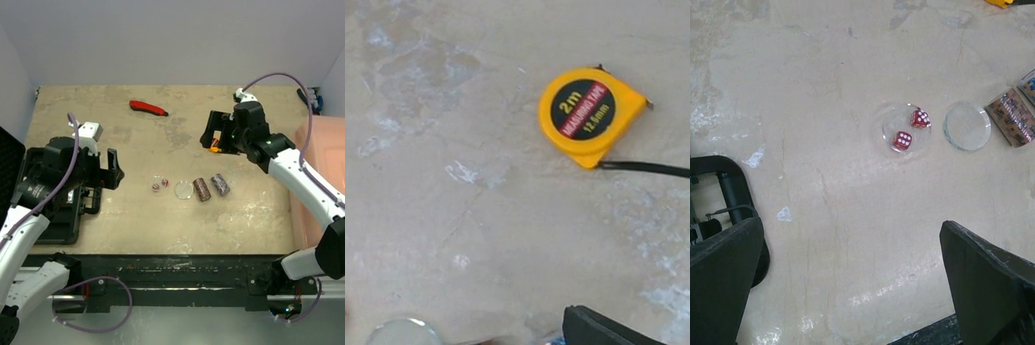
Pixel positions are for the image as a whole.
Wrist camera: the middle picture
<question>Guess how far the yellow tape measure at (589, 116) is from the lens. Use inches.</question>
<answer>About 12.6 inches from the camera.</answer>
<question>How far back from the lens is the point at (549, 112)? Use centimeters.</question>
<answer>Roughly 32.6 centimeters from the viewpoint.</answer>
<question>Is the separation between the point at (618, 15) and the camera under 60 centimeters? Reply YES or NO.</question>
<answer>YES</answer>
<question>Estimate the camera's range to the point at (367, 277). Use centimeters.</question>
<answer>Looks like 35.2 centimeters.</answer>
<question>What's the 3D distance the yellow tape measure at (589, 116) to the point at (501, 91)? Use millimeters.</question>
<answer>71 millimeters</answer>
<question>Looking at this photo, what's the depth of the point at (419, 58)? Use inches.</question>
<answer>Roughly 14.6 inches from the viewpoint.</answer>
